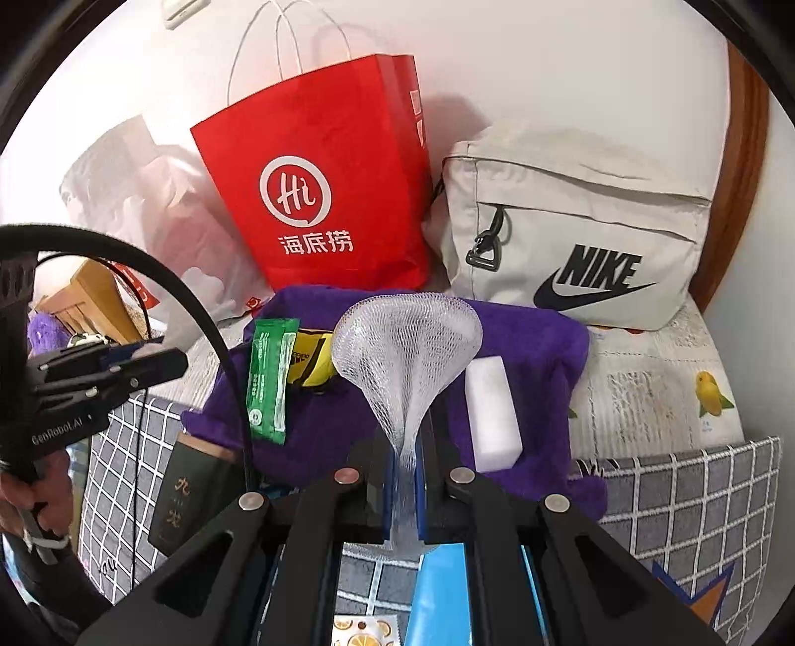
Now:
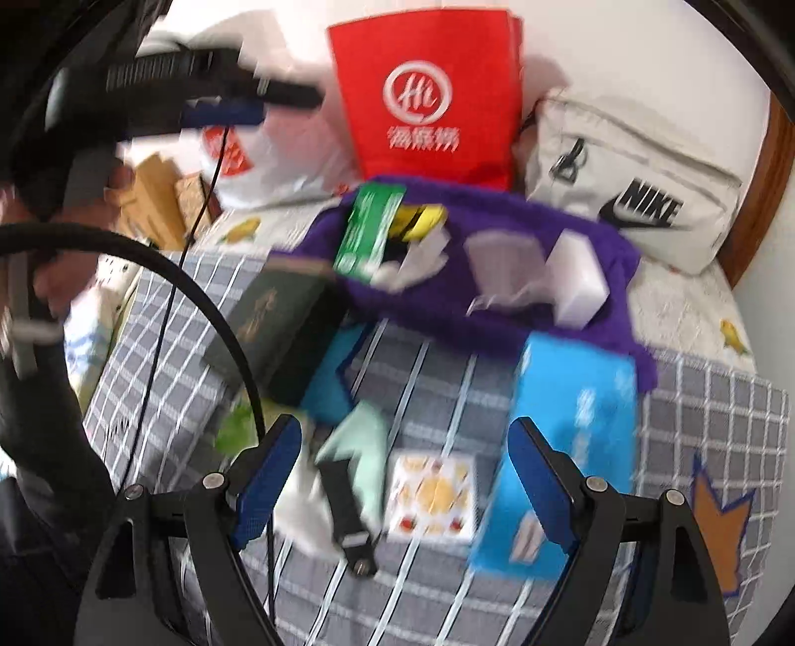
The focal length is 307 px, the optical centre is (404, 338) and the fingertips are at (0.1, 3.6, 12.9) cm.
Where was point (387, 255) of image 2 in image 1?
[291, 406]
